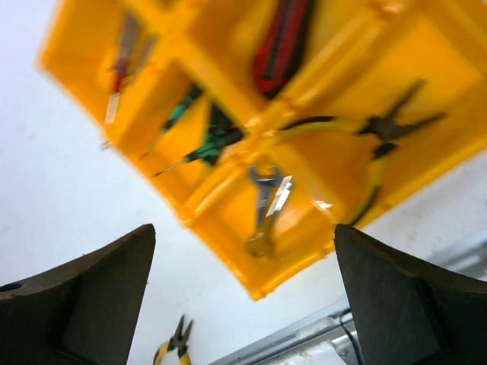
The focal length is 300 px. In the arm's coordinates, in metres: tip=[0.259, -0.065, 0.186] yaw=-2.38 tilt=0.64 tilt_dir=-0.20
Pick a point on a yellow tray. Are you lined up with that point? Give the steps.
Yellow tray: at (370, 47)
Where the gripper would land if lowered straight down: (302, 167)
Offset right in the image ≈ 0.046 m
Offset up in the image ≈ 0.094 m
Image right, in the arm's axes = (cos(yaw), sin(yaw)) = (cos(-2.38), sin(-2.38)) = (-0.724, -0.690)
Image up, in the arm's axes = (-sin(yaw), cos(yaw)) = (0.690, -0.724)
Move = offset right · image right + offset up · image up = 0.046 · (-0.724, -0.690) + 0.094 · (0.690, -0.724) = (0.032, -0.100) m
Target = tip + move = (0.259, -0.065) + (0.032, -0.100) = (0.291, -0.165) m
Distance to move = √(0.032² + (-0.100)²) = 0.105 m
Lined up (within 0.02 m)? 0.105 ≥ 0.02, so no
